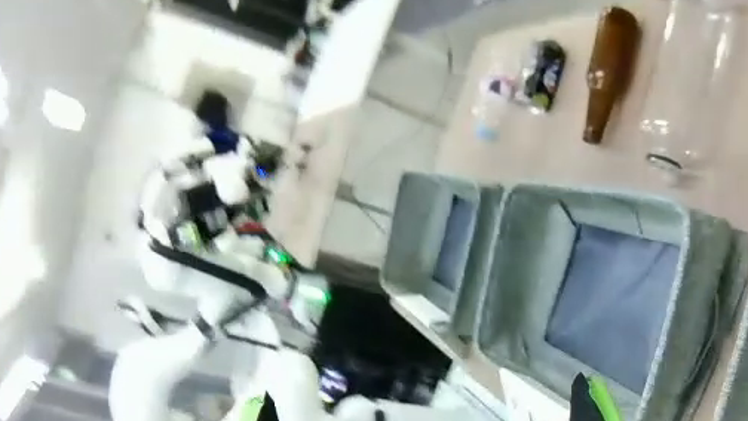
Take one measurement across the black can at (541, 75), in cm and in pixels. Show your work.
True size ≈ 6.3 cm
Opposite edges: (521, 69), (560, 81)
Size in the image = √((560 - 521)² + (81 - 69)²) = 41 px
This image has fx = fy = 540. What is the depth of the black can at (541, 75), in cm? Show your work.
Distance = focal length · true size / size in the image = 540 · 6.3 / 41 = 83.0 cm
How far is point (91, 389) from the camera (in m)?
4.83
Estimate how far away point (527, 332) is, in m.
0.69
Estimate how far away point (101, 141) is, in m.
4.59
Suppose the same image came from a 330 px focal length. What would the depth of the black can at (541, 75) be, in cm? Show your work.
Distance = focal length · true size / size in the image = 330 · 6.3 / 41 = 50.7 cm
